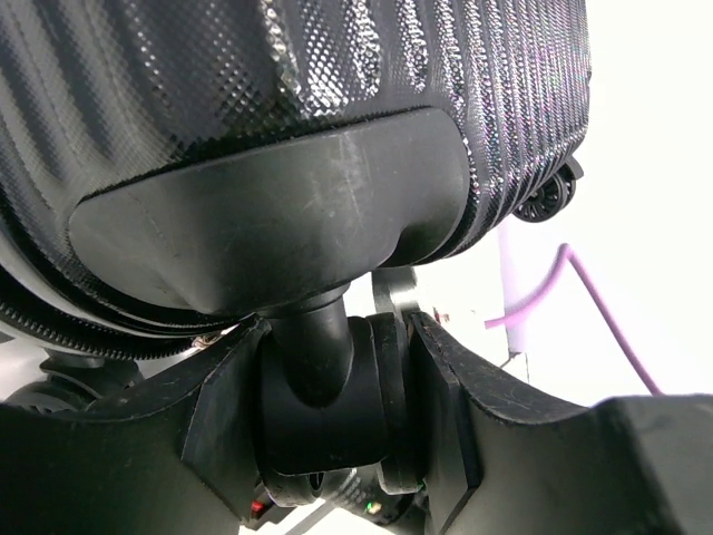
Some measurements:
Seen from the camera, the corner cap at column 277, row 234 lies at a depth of 2.6 inches.
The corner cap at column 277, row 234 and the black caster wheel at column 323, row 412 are 2.2 inches apart.
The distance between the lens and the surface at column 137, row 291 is 3.4 inches.
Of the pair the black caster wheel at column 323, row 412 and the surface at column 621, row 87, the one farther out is the surface at column 621, row 87.
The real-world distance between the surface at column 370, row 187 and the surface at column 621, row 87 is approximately 29.3 inches.
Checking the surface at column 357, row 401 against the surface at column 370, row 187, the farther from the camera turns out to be the surface at column 357, row 401.
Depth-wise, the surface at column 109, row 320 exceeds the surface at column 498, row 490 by 1.5 inches.
